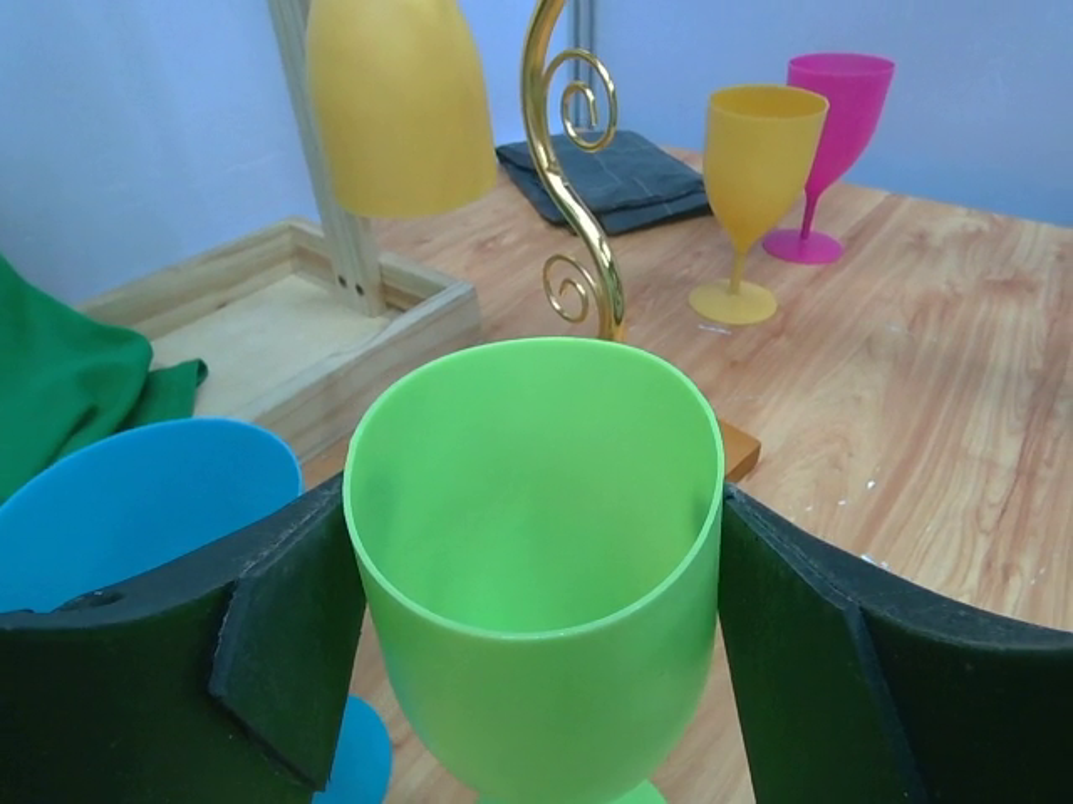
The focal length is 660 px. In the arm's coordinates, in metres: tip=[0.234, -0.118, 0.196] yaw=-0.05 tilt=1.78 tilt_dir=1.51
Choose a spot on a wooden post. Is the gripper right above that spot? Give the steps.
Wooden post: pixel (352, 247)
Where the gripper would land: (555, 627)
Gap right in the picture: about -0.170 m
Gap up in the picture: about 0.381 m
Picture right, in the arm's axes = (cos(yaw), sin(yaw)) = (cos(-0.05), sin(-0.05)) = (0.999, -0.050)
Picture up, in the arm's axes = (-sin(yaw), cos(yaw)) = (0.050, 0.999)
Move = gap right * picture right + gap up * picture up = -0.170 * (0.999, -0.050) + 0.381 * (0.050, 0.999) = (-0.151, 0.389) m
Goal = tip + move = (0.234, -0.118) + (-0.151, 0.389) = (0.083, 0.271) m
Distance to move = sqrt((-0.151)^2 + 0.389^2) = 0.417 m
Lined up (within 0.02 m)? 0.417 >= 0.02, so no
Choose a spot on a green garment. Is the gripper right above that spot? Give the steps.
Green garment: pixel (79, 384)
Where the gripper would land: (555, 627)
Gap right in the picture: about -0.316 m
Gap up in the picture: about 0.227 m
Picture right, in the arm's axes = (cos(yaw), sin(yaw)) = (cos(-0.05), sin(-0.05)) = (0.999, -0.050)
Picture up, in the arm's axes = (-sin(yaw), cos(yaw)) = (0.050, 0.999)
Move = gap right * picture right + gap up * picture up = -0.316 * (0.999, -0.050) + 0.227 * (0.050, 0.999) = (-0.304, 0.243) m
Goal = tip + move = (0.234, -0.118) + (-0.304, 0.243) = (-0.070, 0.125) m
Distance to move = sqrt((-0.304)^2 + 0.243^2) = 0.389 m
Lined up (within 0.02 m)? 0.389 >= 0.02, so no
